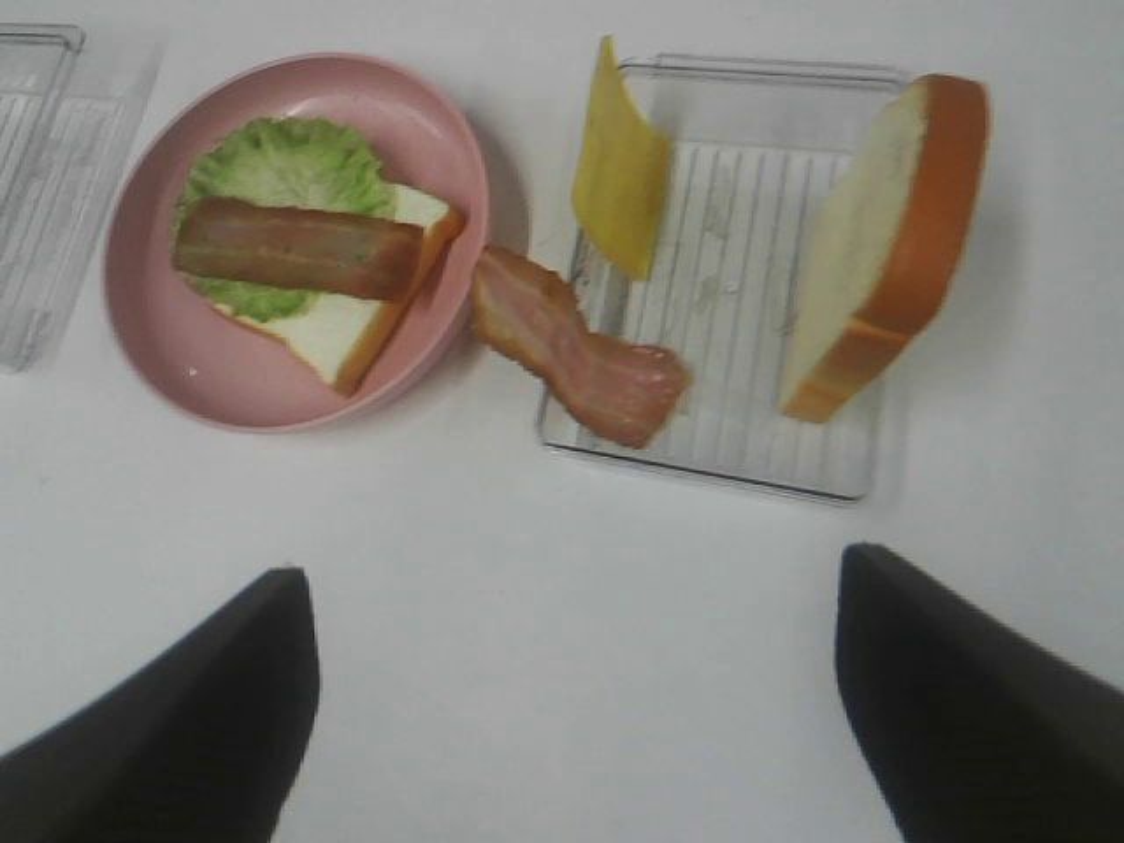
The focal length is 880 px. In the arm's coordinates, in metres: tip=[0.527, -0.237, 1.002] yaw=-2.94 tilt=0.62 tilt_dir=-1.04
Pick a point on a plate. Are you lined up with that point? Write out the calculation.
Plate: pixel (223, 373)
Where the gripper would land if lowered straight down: (687, 591)
Error right in the image ≈ -0.227 m
Error up in the image ≈ 0.107 m
Image right, in the arm's axes = (cos(yaw), sin(yaw)) = (cos(-2.94), sin(-2.94)) = (-0.980, -0.200)
Image up, in the arm's axes = (-sin(yaw), cos(yaw)) = (0.200, -0.980)
Move = error right × image right + error up × image up = -0.227 × (-0.980, -0.200) + 0.107 × (0.200, -0.980) = (0.244, -0.059) m
New position = tip + move = (0.527, -0.237) + (0.244, -0.059) = (0.771, -0.296) m
Distance to move = √(0.244² + (-0.059)²) = 0.251 m
Lined up (within 0.02 m)? 0.251 ≥ 0.02, so no
